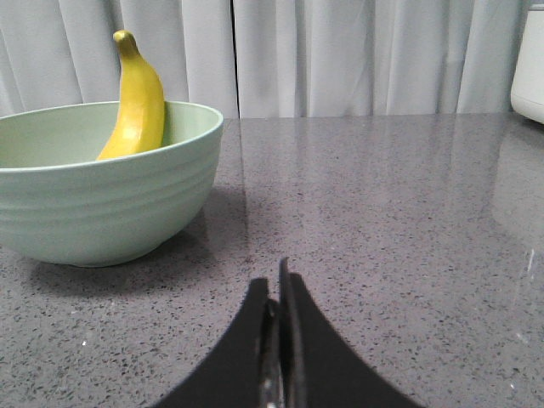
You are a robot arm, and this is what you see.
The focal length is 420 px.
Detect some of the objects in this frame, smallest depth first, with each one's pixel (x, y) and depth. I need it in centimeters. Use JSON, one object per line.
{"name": "light green bowl", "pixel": [59, 204], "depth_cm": 23.5}
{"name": "yellow banana", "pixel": [139, 126], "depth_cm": 35.8}
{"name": "white cylindrical object", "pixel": [527, 90], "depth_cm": 59.1}

